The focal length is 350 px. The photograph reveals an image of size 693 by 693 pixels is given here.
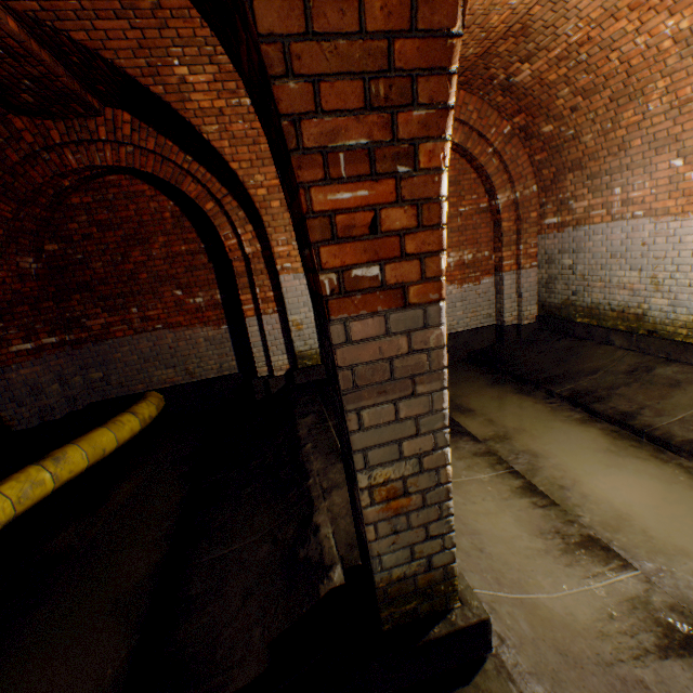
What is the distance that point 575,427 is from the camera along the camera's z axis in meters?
4.35

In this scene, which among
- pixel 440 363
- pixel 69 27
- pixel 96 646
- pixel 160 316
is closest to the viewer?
pixel 440 363

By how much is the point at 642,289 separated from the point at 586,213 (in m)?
1.50

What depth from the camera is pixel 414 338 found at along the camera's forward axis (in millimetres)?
1357

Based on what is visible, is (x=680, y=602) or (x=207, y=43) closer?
(x=680, y=602)

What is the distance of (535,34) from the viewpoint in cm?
426

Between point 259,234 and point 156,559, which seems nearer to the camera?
point 156,559

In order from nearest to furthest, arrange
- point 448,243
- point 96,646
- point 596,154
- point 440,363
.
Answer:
point 440,363
point 96,646
point 596,154
point 448,243

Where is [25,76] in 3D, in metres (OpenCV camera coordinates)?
(-3.35, -2.82, 3.62)

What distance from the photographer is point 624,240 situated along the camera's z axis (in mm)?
5121

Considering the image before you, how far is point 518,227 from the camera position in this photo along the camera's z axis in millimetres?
6605

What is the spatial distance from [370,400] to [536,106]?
625 cm

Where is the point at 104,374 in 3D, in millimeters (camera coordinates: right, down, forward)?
(-4311, 492, 6172)

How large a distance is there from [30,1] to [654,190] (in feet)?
22.7

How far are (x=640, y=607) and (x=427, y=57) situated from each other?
125 inches

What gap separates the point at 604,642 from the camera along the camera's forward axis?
1965 mm

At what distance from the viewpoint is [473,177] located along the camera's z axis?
21.6ft

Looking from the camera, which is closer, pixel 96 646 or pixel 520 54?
pixel 96 646

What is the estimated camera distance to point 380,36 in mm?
1020

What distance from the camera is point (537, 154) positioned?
19.7 feet

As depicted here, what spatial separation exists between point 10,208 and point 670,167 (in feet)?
28.9

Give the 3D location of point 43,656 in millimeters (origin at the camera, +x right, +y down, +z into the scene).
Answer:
(-2219, 2275, 2541)

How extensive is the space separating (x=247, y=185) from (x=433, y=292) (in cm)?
449
